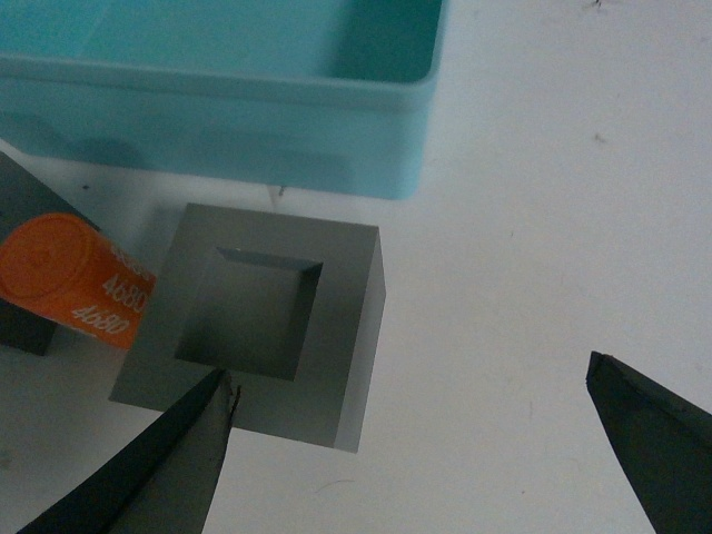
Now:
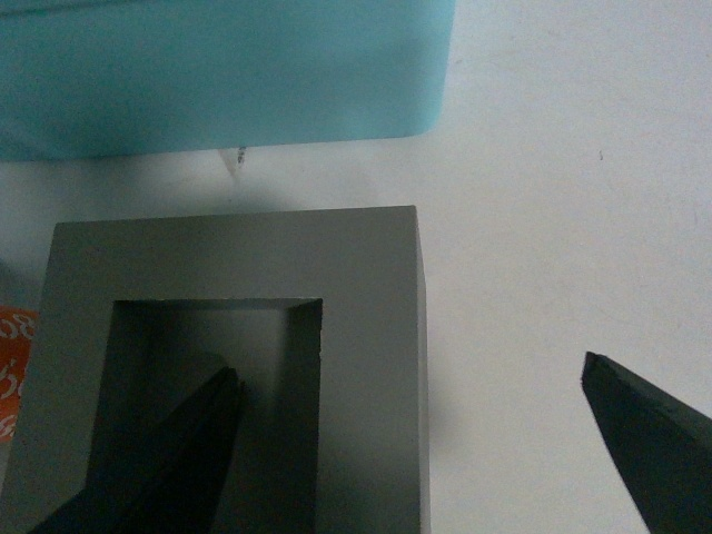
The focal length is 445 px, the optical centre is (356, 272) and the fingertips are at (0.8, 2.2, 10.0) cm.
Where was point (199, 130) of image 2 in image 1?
[259, 171]
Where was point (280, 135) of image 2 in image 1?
[310, 183]
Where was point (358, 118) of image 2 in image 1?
[361, 182]
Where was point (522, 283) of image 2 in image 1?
[447, 302]
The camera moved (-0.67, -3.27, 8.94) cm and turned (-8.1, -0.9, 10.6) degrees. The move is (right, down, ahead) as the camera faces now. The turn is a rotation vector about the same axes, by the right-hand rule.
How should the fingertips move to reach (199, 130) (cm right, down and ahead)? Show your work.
In image 1: (259, 171)
Lens distortion: small
Corrected for the turn = (259, 171) rotated by (8.1, 0.9, -10.6) degrees = (239, 123)
Parallax in x = 239 − 199 = 40 px
Pixels from centre = 239 − 356 = -117 px
Depth = (focal length × move right − pixels from centre × move ahead) / parallax = (445 × (-0.67) − (-117) × 8.94) / 40 = (-298.15 − (-1045.98)) / 40 = 747.83 / 40 = 18.7 cm
Right of the camera = (x − centre x) × depth / focal length = (199 − 356) × 18.7 / 445 = -6.6 cm
Down from the camera = (y − centre y) × depth / focal length = (130 − 272) × 18.7 / 445 = -6.0 cm
From the fingertips = (right, down, depth) − fingertips = (-6.6, -6.0, 18.7) − (0.8, 2.2, 10.0) = (-7.4, -8.2, 8.7) cm
Is that point where the fingertips would close? no
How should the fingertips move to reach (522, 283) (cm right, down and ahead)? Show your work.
In image 1: (447, 302)
Lens distortion: small
Corrected for the turn = (447, 302) rotated by (8.1, 0.9, -10.6) degrees = (453, 221)
Parallax in x = 453 − 522 = -69 px
Pixels from centre = 453 − 356 = 97 px
Depth = (focal length × move right − pixels from centre × move ahead) / parallax = (445 × (-0.67) − 97 × 8.94) / (-69) = (-298.15 − 867.18) / (-69) = -1165.33 / (-69) = 16.9 cm
Right of the camera = (x − centre x) × depth / focal length = (522 − 356) × 16.9 / 445 = 6.3 cm
Down from the camera = (y − centre y) × depth / focal length = (283 − 272) × 16.9 / 445 = 0.4 cm
From the fingertips = (right, down, depth) − fingertips = (6.3, 0.4, 16.9) − (0.8, 2.2, 10.0) = (5.5, -1.8, 6.9) cm
Is that point where the fingertips would close? no
